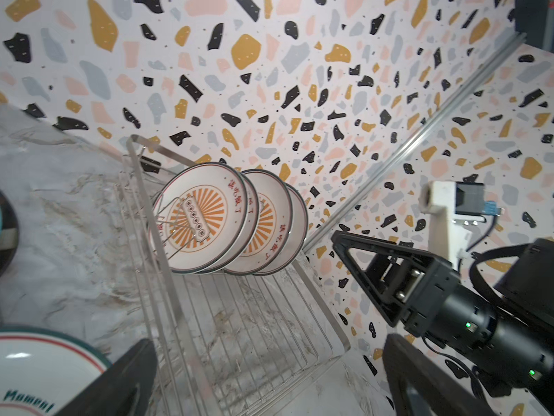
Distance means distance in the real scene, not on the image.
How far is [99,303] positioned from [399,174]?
0.933m

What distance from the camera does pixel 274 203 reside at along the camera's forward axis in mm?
453

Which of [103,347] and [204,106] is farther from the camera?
[204,106]

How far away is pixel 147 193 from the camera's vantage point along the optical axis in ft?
0.938

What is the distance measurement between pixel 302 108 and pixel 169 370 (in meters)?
0.602

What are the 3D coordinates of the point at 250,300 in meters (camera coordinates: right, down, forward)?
(-0.055, 0.180, 0.477)

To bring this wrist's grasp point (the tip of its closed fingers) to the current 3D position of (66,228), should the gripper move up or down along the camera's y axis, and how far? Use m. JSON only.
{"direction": "up", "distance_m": 0.029}

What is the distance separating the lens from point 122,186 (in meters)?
0.424

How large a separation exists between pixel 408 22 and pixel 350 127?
0.259 meters

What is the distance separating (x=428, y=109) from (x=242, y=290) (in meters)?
0.835

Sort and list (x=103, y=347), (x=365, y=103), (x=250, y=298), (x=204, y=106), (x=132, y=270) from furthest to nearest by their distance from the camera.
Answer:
(x=365, y=103) > (x=204, y=106) > (x=250, y=298) > (x=132, y=270) > (x=103, y=347)

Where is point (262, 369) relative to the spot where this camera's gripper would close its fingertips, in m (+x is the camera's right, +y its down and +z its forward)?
(-0.019, 0.194, 0.282)

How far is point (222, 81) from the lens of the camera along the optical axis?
52.4 centimetres

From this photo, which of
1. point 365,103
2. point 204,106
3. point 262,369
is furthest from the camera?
point 365,103

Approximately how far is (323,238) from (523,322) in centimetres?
76.1

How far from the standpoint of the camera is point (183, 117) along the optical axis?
0.533 metres

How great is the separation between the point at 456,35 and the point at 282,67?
1.778ft

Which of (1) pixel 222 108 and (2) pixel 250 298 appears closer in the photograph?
(2) pixel 250 298

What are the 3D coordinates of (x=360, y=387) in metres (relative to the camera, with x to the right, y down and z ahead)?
(0.203, 0.405, 0.551)

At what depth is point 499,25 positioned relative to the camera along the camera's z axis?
29.43 inches

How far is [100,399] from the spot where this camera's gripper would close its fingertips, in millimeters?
55

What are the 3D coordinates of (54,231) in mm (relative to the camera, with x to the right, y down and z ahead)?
(-285, 28, 286)

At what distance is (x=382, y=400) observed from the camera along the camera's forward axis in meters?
0.584

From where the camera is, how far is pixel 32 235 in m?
0.265

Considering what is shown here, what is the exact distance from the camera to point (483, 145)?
0.762 m

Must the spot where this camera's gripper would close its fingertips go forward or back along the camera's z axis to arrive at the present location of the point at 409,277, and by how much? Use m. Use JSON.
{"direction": "forward", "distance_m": 0.109}

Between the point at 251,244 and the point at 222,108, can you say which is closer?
the point at 251,244
